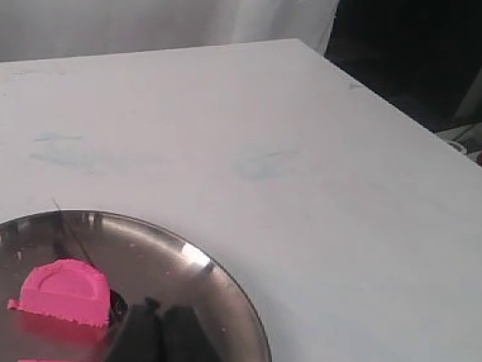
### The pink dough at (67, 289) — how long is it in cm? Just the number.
6.3

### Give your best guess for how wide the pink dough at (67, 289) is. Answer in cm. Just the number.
4.4

